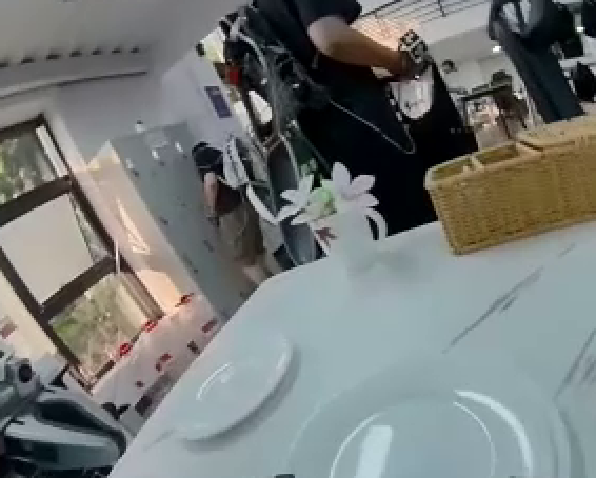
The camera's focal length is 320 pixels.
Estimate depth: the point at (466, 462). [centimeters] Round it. ~12 centimeters
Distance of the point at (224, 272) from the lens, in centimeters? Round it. ~294 centimeters
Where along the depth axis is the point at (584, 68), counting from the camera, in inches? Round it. ~62 inches
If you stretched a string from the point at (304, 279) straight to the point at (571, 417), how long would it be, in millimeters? ~469 millimeters
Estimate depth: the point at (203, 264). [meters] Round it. ~2.83 meters
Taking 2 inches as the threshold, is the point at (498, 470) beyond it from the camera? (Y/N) Y
